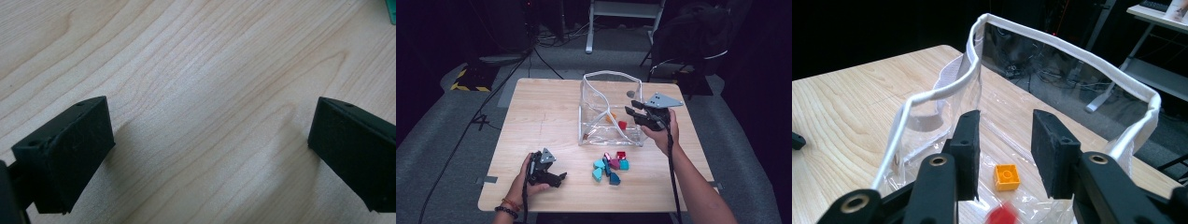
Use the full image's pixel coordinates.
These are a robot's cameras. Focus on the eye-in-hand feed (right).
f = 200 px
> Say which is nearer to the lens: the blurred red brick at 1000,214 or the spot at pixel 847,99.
The blurred red brick at 1000,214
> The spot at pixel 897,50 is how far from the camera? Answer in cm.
112.4 cm
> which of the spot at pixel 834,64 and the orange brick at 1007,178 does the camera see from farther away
The spot at pixel 834,64
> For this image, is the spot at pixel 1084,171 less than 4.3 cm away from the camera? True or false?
False
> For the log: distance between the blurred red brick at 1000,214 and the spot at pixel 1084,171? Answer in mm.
233 mm
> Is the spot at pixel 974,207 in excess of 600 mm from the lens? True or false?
False
